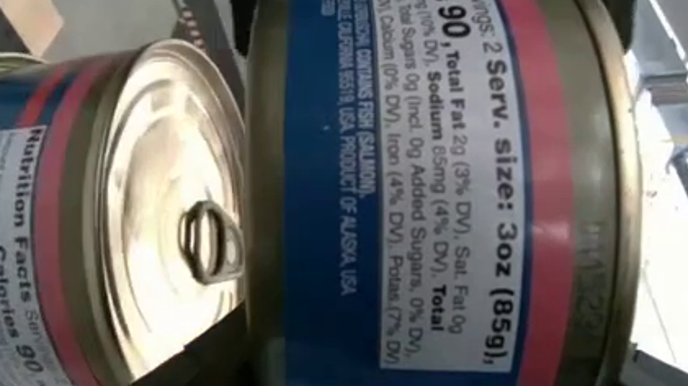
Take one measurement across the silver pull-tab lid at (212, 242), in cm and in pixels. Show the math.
True span ≈ 2.0 cm
Endpoints: (212, 203), (212, 283)
Span in the image = 283 − 203 = 80 px
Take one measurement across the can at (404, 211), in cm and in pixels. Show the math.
True span ≈ 4.6 cm
Endpoints: (249, 211), (639, 211)
Span in the image = 639 − 249 = 390 px
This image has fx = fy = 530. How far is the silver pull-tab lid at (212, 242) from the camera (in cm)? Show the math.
Distance = focal length × true span ÷ span in the image = 530 × 2.0 ÷ 80 = 13.2 cm
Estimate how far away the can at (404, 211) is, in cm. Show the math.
Distance = focal length × true span ÷ span in the image = 530 × 4.6 ÷ 390 = 6.3 cm
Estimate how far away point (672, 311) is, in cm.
307.2
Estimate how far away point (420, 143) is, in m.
0.063
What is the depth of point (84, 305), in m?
0.088
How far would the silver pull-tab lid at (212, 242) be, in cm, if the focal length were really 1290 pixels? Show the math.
Distance = focal length × true span ÷ span in the image = 1290 × 2.0 ÷ 80 = 32.2 cm
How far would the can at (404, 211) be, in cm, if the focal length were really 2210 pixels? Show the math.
Distance = focal length × true span ÷ span in the image = 2210 × 4.6 ÷ 390 = 26.1 cm
